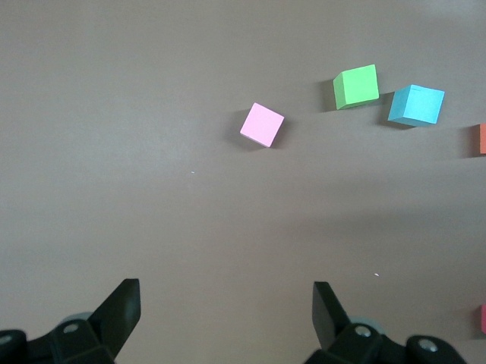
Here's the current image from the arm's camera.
Operator: Would you mind estimating how wide the green block at (357,83) is?
Robot: It's about 76 millimetres across.
Operator: Ignore everything else; how wide is the pink block at (262,124)?
Robot: I'd estimate 60 millimetres.
Operator: Estimate the distance between the camera and the light blue block at (415,105).
Robot: Its depth is about 523 millimetres.
